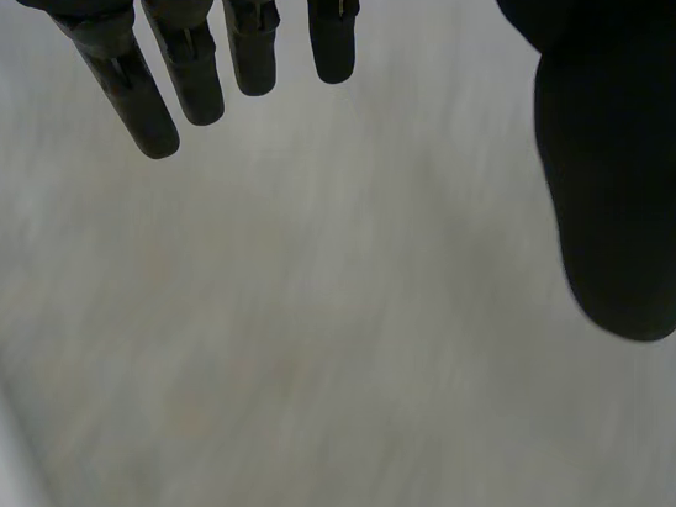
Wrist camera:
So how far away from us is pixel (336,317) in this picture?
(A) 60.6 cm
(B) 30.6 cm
A
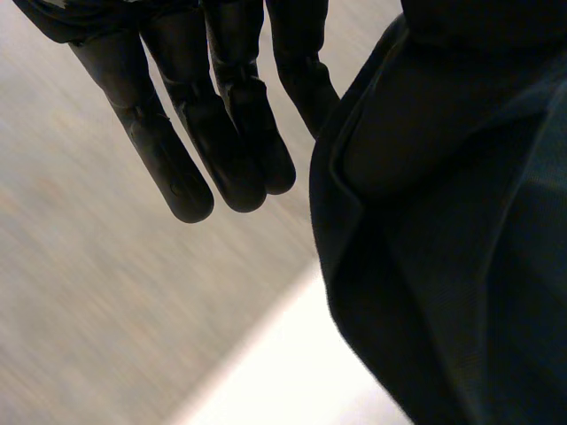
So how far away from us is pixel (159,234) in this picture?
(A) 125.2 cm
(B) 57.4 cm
B
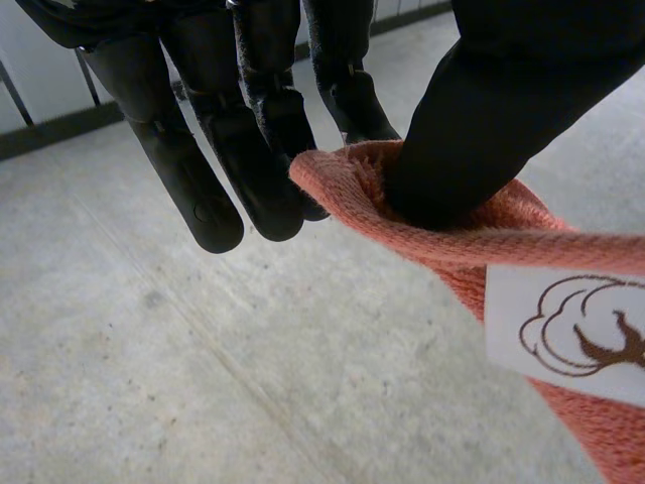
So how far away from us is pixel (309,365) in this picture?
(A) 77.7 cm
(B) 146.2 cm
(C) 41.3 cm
A
